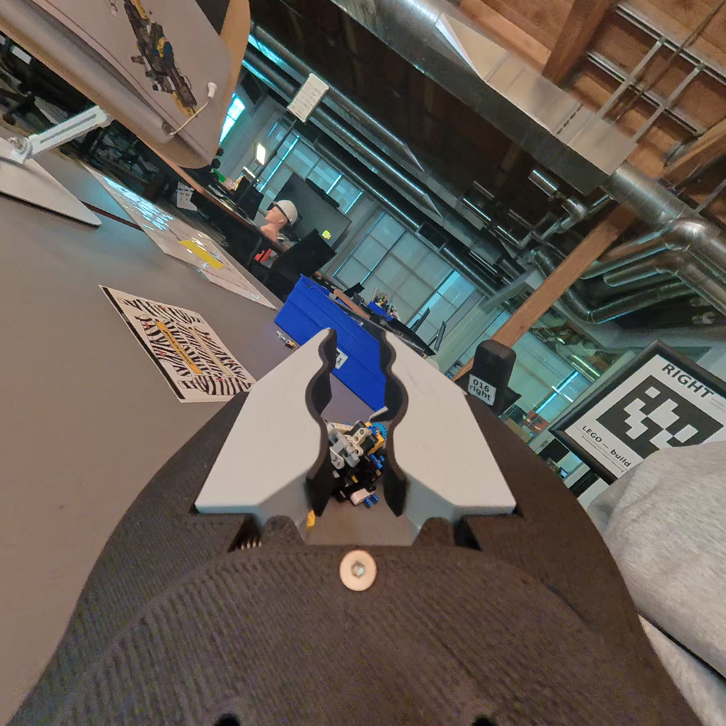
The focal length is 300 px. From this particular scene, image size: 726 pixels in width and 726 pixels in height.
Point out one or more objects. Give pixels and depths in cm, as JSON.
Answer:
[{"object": "model", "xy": [356, 459], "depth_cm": 25.6}]

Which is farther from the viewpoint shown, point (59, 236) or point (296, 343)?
point (296, 343)

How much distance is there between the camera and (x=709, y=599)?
0.689 ft

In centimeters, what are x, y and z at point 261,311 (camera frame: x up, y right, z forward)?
(9.9, -19.3, 57.9)

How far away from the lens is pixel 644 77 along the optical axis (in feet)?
7.528

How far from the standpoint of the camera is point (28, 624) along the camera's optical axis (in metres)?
0.094

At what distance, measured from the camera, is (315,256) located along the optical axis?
8.583ft

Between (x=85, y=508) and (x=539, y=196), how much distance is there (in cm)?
471.0

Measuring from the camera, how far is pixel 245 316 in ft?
1.601

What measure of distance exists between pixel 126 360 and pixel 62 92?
4329 mm

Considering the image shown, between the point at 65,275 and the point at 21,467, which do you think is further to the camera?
the point at 65,275

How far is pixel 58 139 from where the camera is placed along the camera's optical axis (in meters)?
0.322

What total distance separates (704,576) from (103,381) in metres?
0.435

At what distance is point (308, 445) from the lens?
0.077m

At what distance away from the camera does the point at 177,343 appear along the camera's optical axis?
0.921ft

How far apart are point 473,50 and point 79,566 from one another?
130.49 inches

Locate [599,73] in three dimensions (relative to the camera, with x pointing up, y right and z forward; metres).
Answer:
(2.356, 1.926, 2.476)

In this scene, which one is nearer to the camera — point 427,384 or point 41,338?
point 427,384
